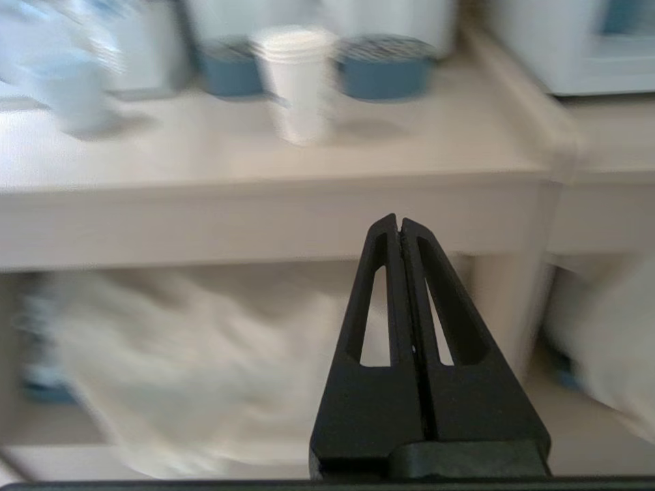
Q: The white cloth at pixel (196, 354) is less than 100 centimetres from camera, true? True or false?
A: true
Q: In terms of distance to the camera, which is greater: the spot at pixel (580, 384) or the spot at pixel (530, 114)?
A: the spot at pixel (580, 384)
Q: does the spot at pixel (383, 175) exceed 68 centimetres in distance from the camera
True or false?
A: false
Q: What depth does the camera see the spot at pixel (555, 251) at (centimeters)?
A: 45.9 centimetres
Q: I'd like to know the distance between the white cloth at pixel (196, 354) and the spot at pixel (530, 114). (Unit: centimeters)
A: 60.3 centimetres
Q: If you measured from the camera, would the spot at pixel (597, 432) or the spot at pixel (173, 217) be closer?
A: the spot at pixel (173, 217)
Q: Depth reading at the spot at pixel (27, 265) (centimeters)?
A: 51.4 centimetres
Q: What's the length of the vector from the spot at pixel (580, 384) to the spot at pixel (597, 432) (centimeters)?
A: 7.8 centimetres
